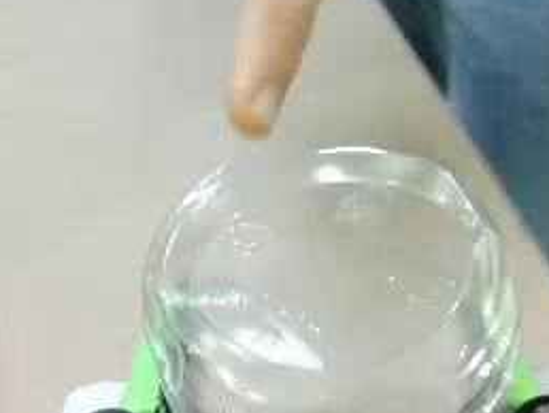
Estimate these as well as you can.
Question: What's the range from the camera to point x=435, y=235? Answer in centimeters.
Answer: 12.3

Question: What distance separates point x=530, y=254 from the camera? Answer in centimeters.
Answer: 25.7

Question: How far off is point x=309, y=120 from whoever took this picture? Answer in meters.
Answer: 0.313

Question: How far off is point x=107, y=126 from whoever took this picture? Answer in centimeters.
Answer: 32.8

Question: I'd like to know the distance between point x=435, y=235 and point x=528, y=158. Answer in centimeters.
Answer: 41.4

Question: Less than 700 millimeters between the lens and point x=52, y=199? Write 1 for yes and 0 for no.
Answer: 1

